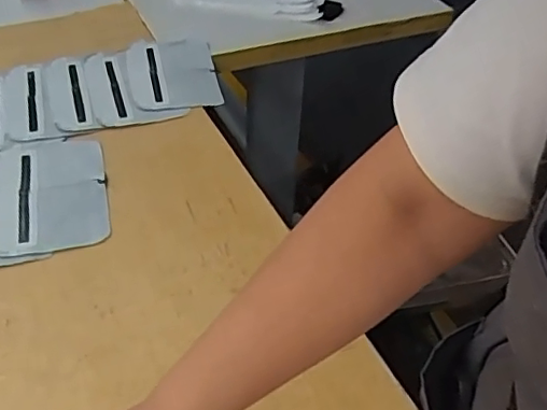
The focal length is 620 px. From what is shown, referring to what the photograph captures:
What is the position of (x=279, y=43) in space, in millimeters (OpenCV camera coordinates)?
(9, -260, 995)

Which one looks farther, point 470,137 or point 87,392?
point 87,392

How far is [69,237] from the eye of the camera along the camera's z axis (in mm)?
661

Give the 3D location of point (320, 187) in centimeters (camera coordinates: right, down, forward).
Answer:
(11.5, -4.3, 154.5)

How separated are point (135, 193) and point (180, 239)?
0.093 metres

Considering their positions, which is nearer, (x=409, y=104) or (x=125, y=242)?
(x=409, y=104)

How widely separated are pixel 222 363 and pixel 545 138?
8.26 inches

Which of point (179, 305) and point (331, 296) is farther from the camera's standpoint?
point (179, 305)

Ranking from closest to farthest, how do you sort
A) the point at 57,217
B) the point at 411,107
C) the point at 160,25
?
the point at 411,107 < the point at 57,217 < the point at 160,25

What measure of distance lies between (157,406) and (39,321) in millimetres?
275

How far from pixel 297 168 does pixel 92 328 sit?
91.3 cm

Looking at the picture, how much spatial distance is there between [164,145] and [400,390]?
0.425 metres

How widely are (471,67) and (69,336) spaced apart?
0.443 metres

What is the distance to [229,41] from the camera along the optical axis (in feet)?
3.280

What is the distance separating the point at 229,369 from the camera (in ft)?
1.179

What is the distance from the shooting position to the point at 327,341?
37.1cm

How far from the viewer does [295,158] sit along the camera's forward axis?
143.9 cm

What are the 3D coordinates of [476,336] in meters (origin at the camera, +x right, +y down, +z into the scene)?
(0.167, 0.108, 0.523)

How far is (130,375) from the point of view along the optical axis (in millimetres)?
554

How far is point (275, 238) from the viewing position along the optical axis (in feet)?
2.154

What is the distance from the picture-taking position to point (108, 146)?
77.9 cm

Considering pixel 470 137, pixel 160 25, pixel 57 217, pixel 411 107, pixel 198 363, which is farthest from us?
pixel 160 25

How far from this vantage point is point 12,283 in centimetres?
61.3
